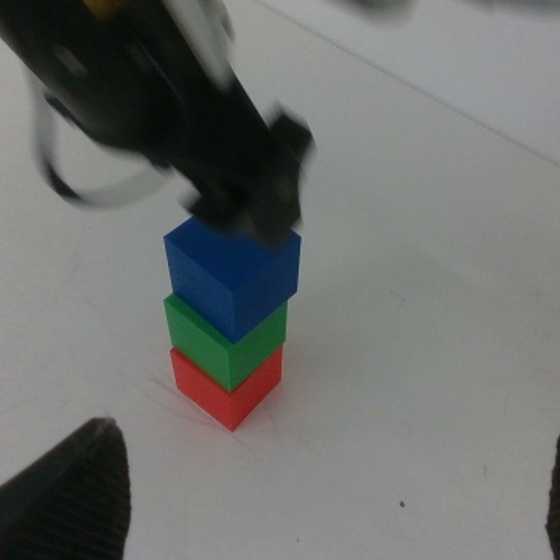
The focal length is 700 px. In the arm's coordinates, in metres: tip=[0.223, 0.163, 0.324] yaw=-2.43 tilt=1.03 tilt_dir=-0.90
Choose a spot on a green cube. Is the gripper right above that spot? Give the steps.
Green cube: at (224, 358)
Going straight down, the gripper lands: below the image
Offset right in the image ≈ -0.038 m
Offset up in the image ≈ 0.158 m
Image right, in the arm's axes = (cos(yaw), sin(yaw)) = (cos(-2.43), sin(-2.43)) = (-0.757, -0.653)
Image up, in the arm's axes = (-sin(yaw), cos(yaw)) = (0.653, -0.757)
Move = offset right × image right + offset up × image up = -0.038 × (-0.757, -0.653) + 0.158 × (0.653, -0.757) = (0.132, -0.095) m
Target = tip + move = (0.223, 0.163) + (0.132, -0.095) = (0.355, 0.068) m
Distance to move = √(0.132² + (-0.095)²) = 0.163 m
Lined up (within 0.02 m)? 0.163 ≥ 0.02, so no
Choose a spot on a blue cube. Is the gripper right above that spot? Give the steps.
Blue cube: at (235, 277)
Going straight down, the gripper lands: below the image
Offset right in the image ≈ -0.032 m
Offset up in the image ≈ 0.165 m
Image right, in the arm's axes = (cos(yaw), sin(yaw)) = (cos(-2.43), sin(-2.43)) = (-0.757, -0.653)
Image up, in the arm's axes = (-sin(yaw), cos(yaw)) = (0.653, -0.757)
Move = offset right × image right + offset up × image up = -0.032 × (-0.757, -0.653) + 0.165 × (0.653, -0.757) = (0.132, -0.104) m
Target = tip + move = (0.223, 0.163) + (0.132, -0.104) = (0.355, 0.059) m
Distance to move = √(0.132² + (-0.104)²) = 0.168 m
Lined up (within 0.02 m)? 0.168 ≥ 0.02, so no
